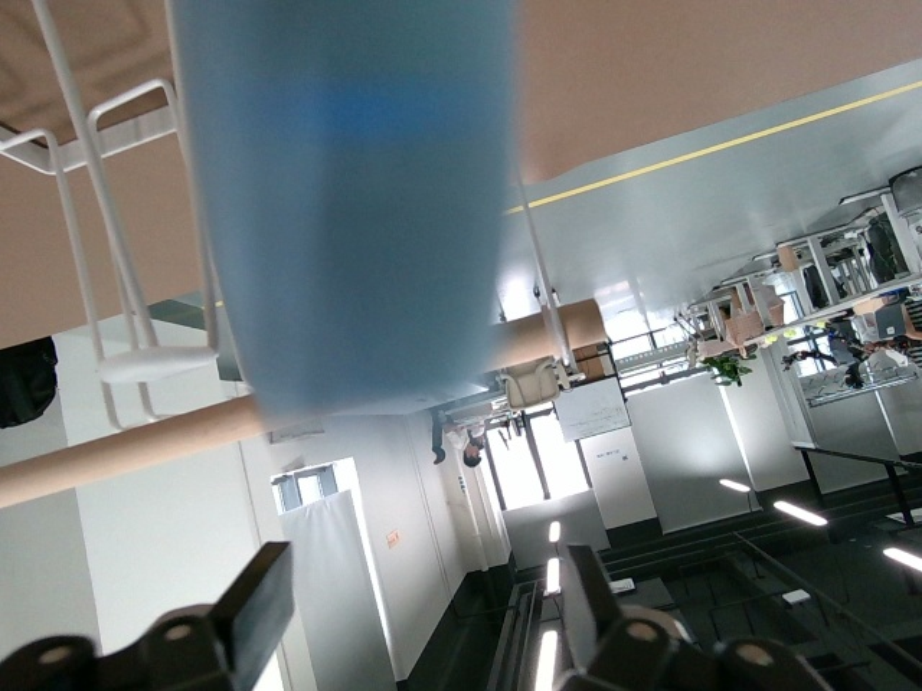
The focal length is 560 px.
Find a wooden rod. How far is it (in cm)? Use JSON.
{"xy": [115, 448], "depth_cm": 18.1}
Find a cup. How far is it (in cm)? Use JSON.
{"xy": [346, 200], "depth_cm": 12.7}
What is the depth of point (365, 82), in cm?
12.1
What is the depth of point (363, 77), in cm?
12.1
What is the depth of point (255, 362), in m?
0.14
